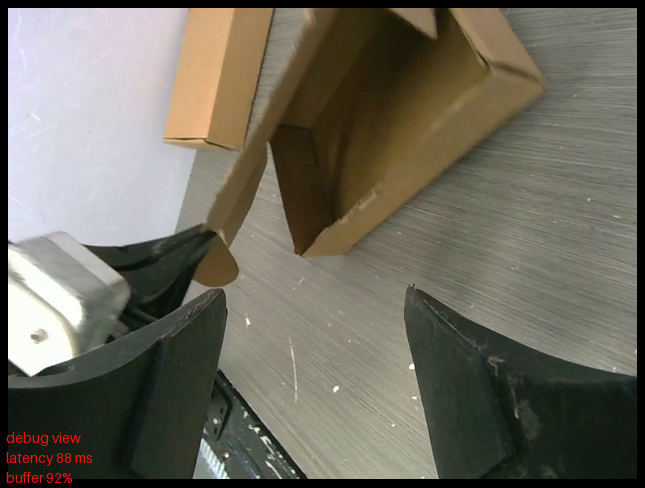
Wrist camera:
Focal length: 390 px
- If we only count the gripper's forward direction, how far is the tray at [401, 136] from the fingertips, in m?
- about 0.252 m
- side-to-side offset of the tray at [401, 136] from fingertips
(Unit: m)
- right by 0.087 m
